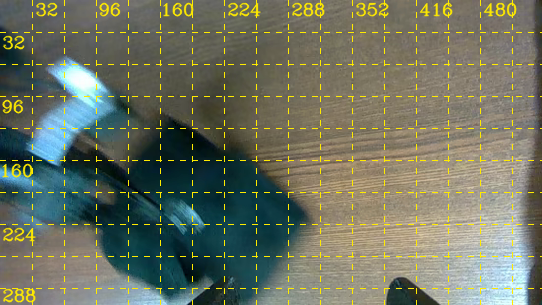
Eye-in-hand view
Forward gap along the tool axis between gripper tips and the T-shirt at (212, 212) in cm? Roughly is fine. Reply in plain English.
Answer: Roughly 24cm ahead of the tips.
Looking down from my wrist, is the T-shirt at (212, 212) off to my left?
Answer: Yes
